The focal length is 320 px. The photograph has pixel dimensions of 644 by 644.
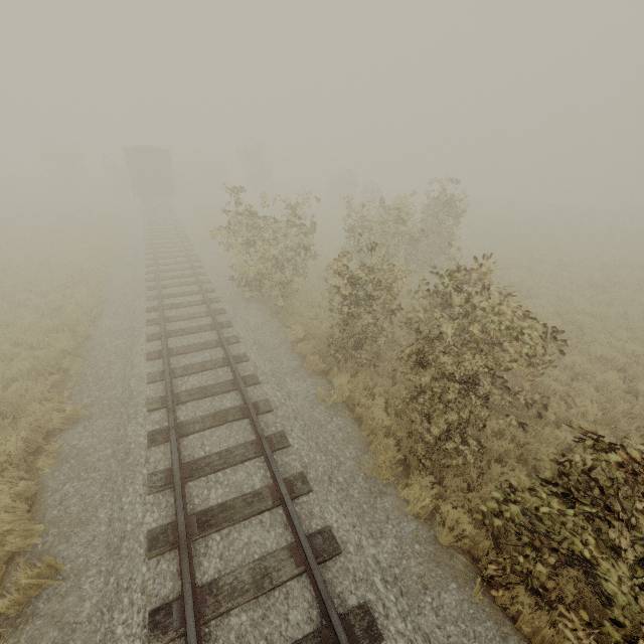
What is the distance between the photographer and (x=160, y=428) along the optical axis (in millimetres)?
6496

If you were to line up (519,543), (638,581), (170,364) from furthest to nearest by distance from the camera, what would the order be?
(170,364) → (519,543) → (638,581)

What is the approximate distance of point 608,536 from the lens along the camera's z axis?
366 cm

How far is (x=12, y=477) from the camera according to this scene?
241 inches

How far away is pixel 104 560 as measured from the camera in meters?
4.58

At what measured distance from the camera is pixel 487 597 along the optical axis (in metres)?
4.52

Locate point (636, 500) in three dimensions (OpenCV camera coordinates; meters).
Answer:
(3.65, 2.07, 3.73)

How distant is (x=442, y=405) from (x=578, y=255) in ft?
69.4

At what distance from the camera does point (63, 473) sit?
228 inches

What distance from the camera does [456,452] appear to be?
6316mm

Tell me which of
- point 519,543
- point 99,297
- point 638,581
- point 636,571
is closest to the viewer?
point 638,581

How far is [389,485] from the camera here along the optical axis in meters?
5.83

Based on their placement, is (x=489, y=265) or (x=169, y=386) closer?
(x=489, y=265)

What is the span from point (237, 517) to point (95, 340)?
7737 mm

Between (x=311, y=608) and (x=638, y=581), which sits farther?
(x=311, y=608)

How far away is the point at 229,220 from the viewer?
35.9 feet

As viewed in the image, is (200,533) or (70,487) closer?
(200,533)

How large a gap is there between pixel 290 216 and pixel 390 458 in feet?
30.5

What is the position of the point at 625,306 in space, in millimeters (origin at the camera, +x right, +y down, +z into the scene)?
(12940, -665, 13734)

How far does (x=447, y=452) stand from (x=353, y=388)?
256cm

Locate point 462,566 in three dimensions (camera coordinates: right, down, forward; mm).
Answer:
(2106, 3662, 4832)

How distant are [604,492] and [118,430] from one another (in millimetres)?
7949
